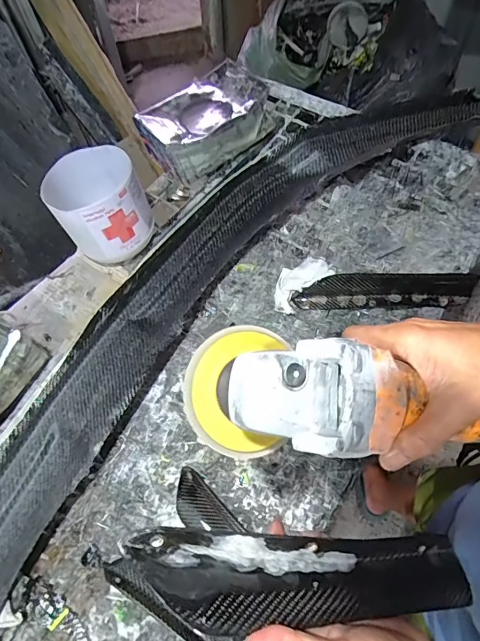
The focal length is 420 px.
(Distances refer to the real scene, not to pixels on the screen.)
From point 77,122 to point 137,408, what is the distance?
1326mm

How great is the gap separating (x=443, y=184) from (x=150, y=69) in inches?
86.11

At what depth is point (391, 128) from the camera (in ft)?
2.76

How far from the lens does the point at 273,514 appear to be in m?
0.57

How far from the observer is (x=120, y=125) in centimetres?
164.4

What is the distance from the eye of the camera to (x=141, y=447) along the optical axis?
2.040ft

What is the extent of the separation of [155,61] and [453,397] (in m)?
2.70

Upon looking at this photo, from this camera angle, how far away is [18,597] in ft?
1.73

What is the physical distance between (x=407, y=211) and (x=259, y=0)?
82.31 inches

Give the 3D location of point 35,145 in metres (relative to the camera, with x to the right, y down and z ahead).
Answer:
(-0.640, -0.547, 1.320)

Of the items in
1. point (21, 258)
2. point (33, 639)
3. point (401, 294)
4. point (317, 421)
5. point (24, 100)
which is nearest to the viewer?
point (317, 421)

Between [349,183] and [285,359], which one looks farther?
[349,183]

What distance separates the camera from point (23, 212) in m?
1.38

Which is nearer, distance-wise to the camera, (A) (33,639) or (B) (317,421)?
(B) (317,421)

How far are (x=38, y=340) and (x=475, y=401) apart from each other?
676mm

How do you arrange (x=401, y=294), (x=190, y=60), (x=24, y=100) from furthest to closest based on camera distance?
(x=190, y=60) → (x=24, y=100) → (x=401, y=294)

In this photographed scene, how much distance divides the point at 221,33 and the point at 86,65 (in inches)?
49.84

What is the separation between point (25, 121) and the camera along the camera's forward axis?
1.27 m

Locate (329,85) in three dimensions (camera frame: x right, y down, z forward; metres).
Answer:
(0.362, -0.949, 1.705)

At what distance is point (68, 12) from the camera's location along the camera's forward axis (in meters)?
1.45

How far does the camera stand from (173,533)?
0.885 feet

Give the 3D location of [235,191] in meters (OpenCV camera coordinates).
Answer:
(-0.008, -0.251, 0.822)
